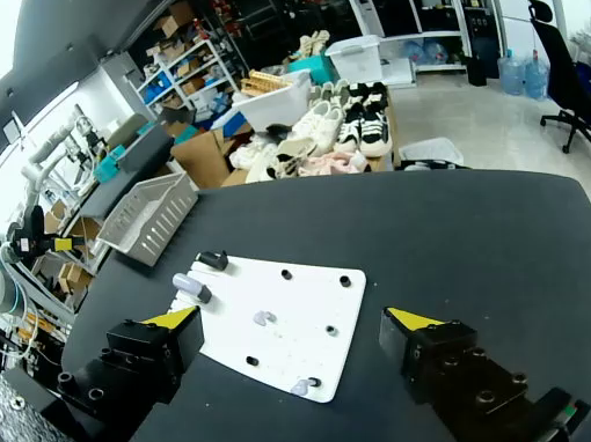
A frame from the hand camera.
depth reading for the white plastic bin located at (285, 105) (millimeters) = 1129
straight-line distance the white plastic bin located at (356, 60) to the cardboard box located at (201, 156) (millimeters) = 1189
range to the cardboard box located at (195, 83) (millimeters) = 3262
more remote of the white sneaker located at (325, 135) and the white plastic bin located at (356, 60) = white plastic bin
